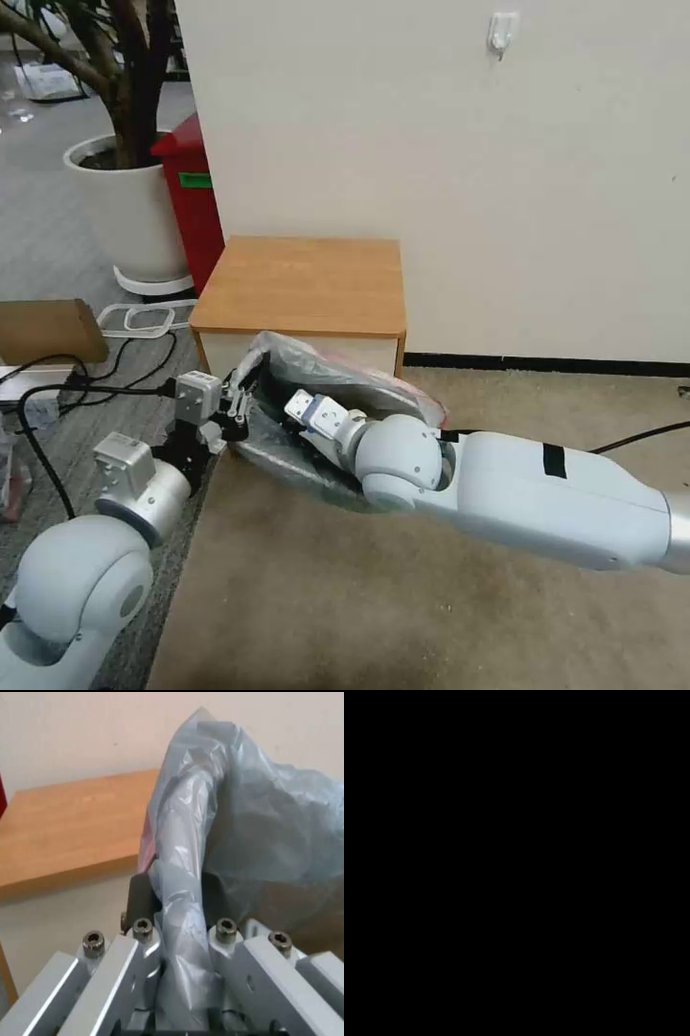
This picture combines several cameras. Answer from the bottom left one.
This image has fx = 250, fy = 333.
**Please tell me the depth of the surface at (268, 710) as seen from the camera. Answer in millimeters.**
717

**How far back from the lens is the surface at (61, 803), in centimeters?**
44.6

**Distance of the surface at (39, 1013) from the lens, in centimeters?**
6.3

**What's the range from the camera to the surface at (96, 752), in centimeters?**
57.8

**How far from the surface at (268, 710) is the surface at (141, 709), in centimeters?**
37.1

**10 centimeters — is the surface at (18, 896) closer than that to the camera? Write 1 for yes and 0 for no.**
0

